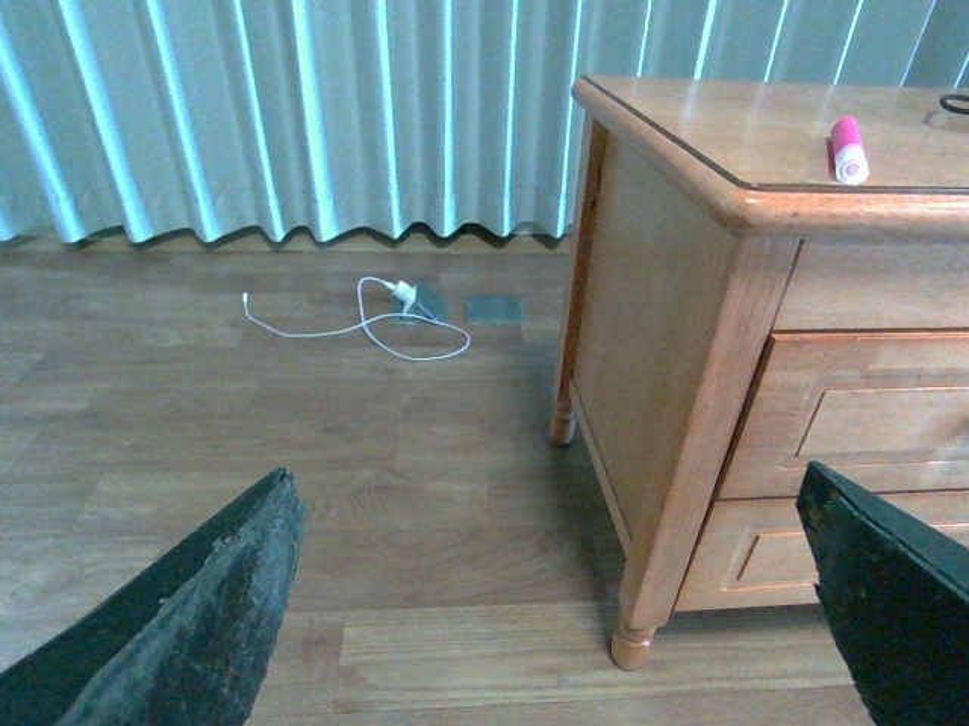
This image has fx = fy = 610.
Which edge of the pink marker located at (845, 136), left or right as the camera sees it, should a person grab to hold it at the end farthest from the gripper?
(a) right (b) left
a
On a centred gripper, which side is a bumper pad against the drawer located at (872, 404) least needed, left or right?
(a) right (b) left
b
